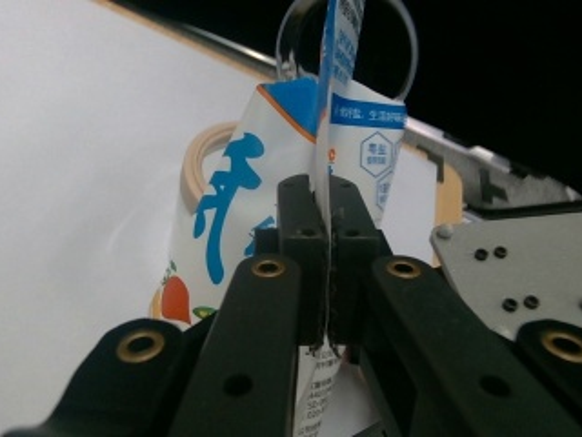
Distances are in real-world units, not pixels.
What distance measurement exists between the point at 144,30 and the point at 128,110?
12.4cm

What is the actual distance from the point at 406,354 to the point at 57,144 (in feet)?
1.031

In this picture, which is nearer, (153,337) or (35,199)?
(153,337)

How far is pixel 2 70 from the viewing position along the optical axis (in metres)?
0.317

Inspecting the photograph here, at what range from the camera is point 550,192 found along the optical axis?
169.0 centimetres

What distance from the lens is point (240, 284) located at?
7.2 cm

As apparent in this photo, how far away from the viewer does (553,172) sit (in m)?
1.478

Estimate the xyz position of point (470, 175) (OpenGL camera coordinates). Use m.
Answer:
(0.716, 0.171, -1.582)

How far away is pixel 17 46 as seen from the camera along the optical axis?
336 mm

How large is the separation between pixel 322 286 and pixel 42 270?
0.734 feet

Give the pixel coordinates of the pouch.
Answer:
(279, 150)

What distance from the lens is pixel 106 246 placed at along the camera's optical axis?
264 millimetres

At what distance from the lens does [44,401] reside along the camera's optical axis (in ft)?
0.673

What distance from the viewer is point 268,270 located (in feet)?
0.262

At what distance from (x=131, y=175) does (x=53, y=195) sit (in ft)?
0.181

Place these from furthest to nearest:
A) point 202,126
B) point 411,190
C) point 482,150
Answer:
point 482,150, point 411,190, point 202,126

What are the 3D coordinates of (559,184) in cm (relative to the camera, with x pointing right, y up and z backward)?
(114.0, 14.3, -167.8)

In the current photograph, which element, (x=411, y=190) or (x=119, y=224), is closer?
(x=119, y=224)
